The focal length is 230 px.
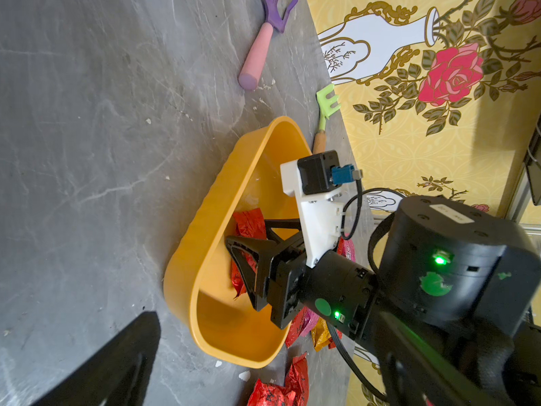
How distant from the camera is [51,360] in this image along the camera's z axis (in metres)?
0.150

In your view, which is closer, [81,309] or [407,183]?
[81,309]

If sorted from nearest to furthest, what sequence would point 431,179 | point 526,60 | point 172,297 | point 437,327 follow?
point 437,327 → point 172,297 → point 526,60 → point 431,179

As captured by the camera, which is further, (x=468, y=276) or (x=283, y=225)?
(x=283, y=225)

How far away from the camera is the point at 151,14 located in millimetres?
197

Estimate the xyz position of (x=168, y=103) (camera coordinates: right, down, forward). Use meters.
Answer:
(-0.099, -0.090, 0.214)

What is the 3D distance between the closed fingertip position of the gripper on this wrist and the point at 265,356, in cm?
18.0

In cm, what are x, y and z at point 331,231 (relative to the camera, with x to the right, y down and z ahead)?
(6.1, 2.6, 23.0)

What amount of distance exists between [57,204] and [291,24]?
426 mm

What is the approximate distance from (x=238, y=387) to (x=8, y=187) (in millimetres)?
318

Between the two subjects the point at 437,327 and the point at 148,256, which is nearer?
the point at 437,327

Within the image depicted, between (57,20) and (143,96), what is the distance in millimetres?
66

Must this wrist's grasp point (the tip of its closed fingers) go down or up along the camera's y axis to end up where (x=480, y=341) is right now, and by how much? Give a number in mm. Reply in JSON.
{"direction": "down", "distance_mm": 28}

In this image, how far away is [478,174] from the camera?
668 mm

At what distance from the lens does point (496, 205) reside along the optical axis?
29.02 inches

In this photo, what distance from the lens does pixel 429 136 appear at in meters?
0.620

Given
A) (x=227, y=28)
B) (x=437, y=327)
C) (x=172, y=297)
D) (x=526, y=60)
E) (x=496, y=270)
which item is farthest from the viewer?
(x=526, y=60)

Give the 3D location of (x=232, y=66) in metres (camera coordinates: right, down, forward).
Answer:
(-0.049, -0.162, 0.281)

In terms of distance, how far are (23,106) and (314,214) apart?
22.1cm

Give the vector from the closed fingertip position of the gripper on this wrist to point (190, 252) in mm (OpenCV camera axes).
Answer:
(-67, -7, 102)

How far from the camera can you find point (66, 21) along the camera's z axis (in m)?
0.150

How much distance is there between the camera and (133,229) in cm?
19.0

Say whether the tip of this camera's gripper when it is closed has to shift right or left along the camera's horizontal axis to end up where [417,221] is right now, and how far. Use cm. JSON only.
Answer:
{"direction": "right", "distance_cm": 9.3}

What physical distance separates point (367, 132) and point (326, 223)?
54.9cm

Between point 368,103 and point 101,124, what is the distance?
0.609 meters

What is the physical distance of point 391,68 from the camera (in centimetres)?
51.7

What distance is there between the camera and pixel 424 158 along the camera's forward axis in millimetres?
683
